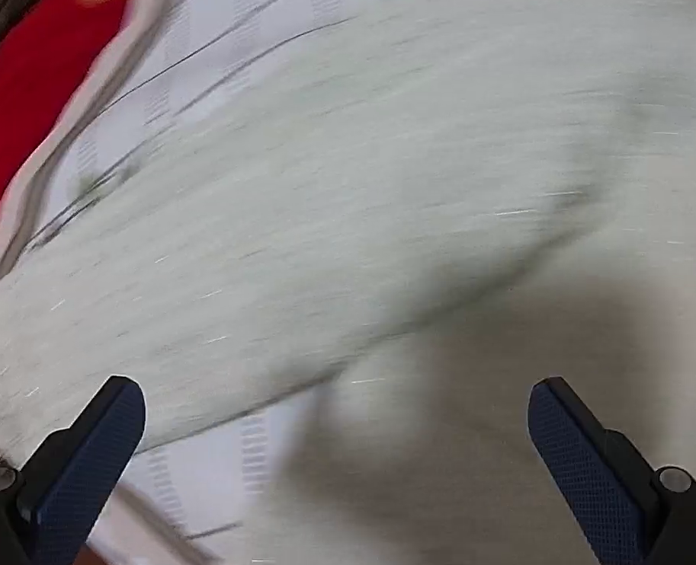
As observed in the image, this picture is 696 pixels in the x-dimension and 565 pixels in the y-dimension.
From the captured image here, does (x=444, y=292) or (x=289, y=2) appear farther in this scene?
(x=289, y=2)

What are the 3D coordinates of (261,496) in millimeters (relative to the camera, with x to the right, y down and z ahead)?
(-40, 101, 201)

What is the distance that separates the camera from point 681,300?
18.0 centimetres

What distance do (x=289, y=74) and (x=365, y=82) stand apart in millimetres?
45

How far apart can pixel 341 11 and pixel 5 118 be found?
0.288 metres

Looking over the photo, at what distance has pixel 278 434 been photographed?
0.209 m

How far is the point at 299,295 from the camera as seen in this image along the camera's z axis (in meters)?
0.216

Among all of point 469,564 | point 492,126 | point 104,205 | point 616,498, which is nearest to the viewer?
point 616,498

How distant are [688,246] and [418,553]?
18.9cm

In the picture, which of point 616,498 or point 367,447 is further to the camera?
point 367,447

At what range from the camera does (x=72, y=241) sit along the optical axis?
0.824 ft

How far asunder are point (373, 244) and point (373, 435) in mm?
86

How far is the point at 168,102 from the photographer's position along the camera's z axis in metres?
0.258

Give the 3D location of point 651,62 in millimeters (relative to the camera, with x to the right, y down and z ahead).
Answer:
(169, -117, 196)

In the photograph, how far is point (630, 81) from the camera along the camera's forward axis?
19.8cm

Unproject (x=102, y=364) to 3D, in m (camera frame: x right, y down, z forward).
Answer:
(-0.135, 0.048, 0.231)

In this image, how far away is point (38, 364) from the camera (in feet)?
0.788

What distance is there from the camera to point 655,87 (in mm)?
194

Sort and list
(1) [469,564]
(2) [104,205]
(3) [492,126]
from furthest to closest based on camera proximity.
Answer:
1. (2) [104,205]
2. (3) [492,126]
3. (1) [469,564]

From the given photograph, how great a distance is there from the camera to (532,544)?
0.172m

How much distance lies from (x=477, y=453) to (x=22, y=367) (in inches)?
10.57

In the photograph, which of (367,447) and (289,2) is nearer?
(367,447)

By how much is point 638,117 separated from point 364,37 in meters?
0.156
